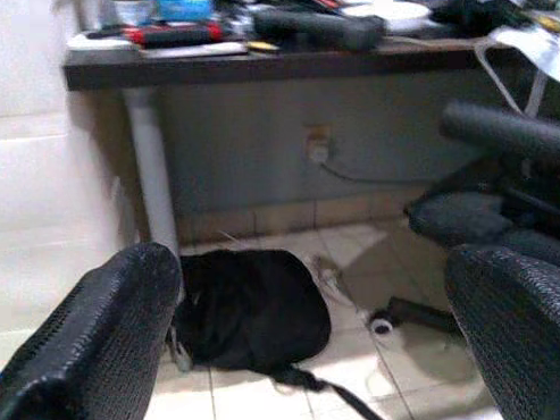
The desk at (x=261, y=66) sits 60 centimetres from the camera.
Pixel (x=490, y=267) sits 8 centimetres from the camera.
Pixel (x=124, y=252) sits 9 centimetres from the camera.
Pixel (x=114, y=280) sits 8 centimetres from the camera.
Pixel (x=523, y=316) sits 7 centimetres from the camera.
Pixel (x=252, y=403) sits 90 centimetres from the camera.
